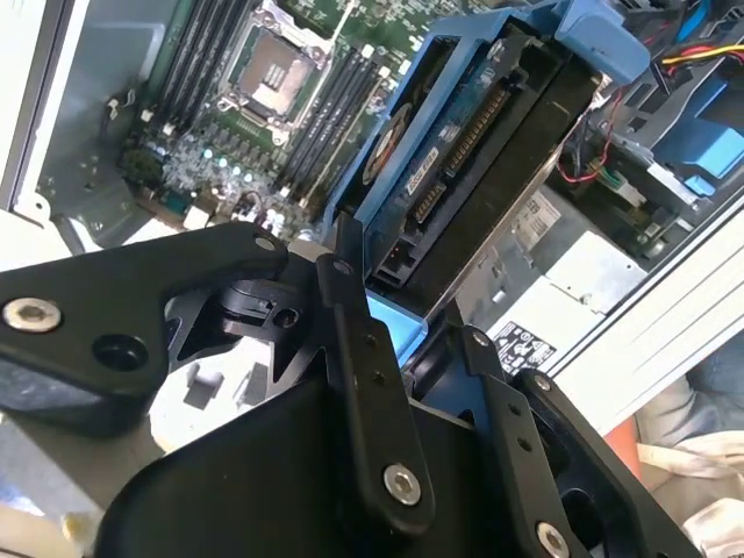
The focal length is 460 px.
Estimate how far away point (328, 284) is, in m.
0.10
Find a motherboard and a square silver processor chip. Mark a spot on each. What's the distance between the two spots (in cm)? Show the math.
Motherboard: pixel (264, 93), depth ≈ 40.6 cm
Square silver processor chip: pixel (277, 70), depth ≈ 39.6 cm
Gap across the image ≈ 2.1 cm
Depth gap = 40.6 − 39.6 = 1.0 cm
Distance = √(gap across the image² + depth gap²) = √(2.1² + 1.0²) = 2.3 cm
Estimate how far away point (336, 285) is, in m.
0.10
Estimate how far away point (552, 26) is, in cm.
11.5
